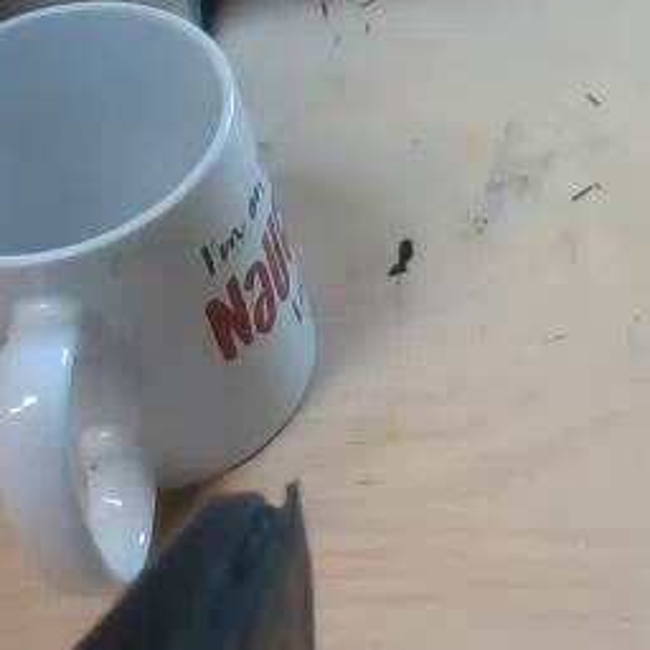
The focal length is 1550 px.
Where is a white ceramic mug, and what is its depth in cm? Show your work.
Position in the image: (74, 191)
Opposite edges: (5, 24), (201, 479)
Size in pixels = sqrt((201 - 5)^2 + (479 - 24)^2) = 495 px
Physical size ≈ 12.1 cm
Distance from the camera = focal length * physical size / size in pixels = 1550 * 12.1 / 495 = 37.9 cm
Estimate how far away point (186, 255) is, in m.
0.339
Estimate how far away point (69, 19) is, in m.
0.372
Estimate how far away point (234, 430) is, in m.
0.386
